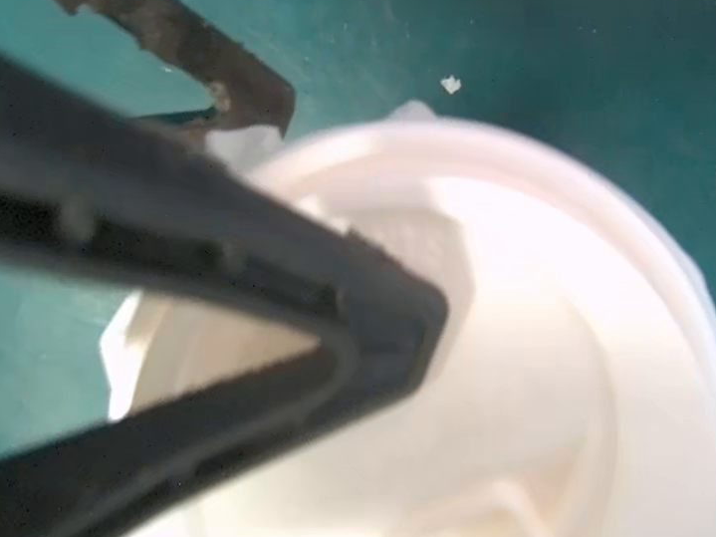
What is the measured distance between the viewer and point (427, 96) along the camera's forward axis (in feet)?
0.848

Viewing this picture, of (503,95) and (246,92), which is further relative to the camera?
(503,95)

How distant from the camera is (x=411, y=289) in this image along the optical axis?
0.083 m

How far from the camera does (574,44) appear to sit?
0.812 ft

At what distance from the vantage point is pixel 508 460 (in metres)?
0.092

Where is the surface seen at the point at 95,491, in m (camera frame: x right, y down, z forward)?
(-0.027, 0.022, 0.071)

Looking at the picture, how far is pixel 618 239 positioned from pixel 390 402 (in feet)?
0.116

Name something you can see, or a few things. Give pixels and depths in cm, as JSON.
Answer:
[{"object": "white plastic lid", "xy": [528, 472], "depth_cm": 9.2}]

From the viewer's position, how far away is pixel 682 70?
244mm

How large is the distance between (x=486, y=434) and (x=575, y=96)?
0.624 ft

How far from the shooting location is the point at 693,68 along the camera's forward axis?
0.243 meters

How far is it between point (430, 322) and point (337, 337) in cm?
1.3

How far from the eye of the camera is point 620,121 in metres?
0.250

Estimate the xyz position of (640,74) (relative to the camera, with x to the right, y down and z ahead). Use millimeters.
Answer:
(107, -68, 246)

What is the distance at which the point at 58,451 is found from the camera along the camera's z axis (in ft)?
0.238

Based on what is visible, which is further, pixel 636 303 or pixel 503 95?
pixel 503 95

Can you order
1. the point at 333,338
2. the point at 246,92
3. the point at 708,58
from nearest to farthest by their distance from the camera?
the point at 333,338
the point at 246,92
the point at 708,58

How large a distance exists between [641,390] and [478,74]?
189 mm
